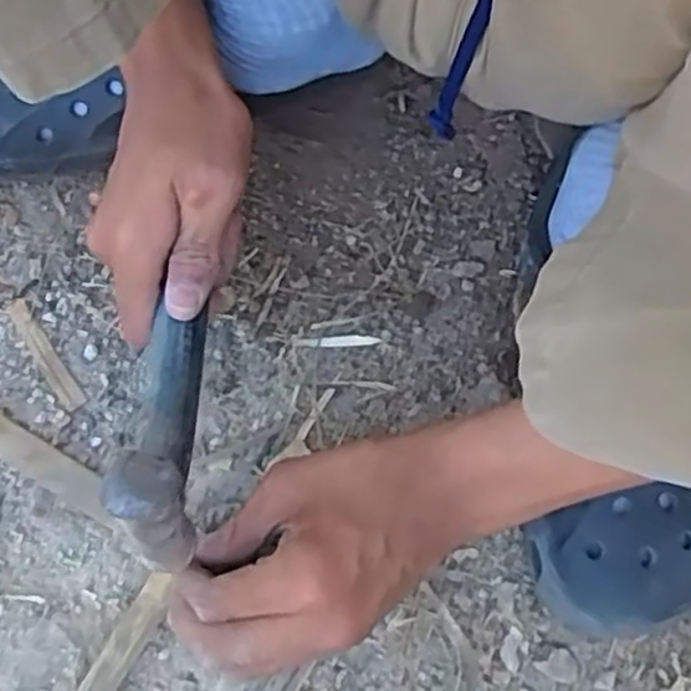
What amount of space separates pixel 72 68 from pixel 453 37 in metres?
0.170

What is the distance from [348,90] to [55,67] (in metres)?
0.257

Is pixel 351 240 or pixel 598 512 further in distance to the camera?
pixel 351 240

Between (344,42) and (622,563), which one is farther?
(344,42)

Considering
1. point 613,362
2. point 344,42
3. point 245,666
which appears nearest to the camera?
point 613,362

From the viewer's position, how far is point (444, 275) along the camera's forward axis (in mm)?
507

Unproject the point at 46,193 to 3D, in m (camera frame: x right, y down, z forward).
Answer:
(-0.185, -0.094, 0.499)

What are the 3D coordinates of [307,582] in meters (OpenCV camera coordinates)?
(-0.016, 0.098, 0.354)

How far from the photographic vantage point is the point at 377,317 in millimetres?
490

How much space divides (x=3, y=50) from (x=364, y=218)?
24.6 centimetres

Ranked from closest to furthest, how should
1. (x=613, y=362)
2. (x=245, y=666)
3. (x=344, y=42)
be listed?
(x=613, y=362), (x=245, y=666), (x=344, y=42)

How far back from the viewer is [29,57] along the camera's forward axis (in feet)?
1.026

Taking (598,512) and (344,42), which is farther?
(344,42)

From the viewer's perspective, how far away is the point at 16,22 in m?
0.298

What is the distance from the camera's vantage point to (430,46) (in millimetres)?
388

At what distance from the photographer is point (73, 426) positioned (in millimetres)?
455

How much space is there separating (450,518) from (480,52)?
0.700 feet

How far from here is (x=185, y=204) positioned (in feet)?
1.237

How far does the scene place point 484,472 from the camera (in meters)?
0.394

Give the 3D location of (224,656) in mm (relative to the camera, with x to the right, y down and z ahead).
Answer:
(-53, 134, 364)

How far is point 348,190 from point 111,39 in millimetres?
211

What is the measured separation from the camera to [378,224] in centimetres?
50.1

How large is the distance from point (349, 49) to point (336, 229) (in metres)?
0.104
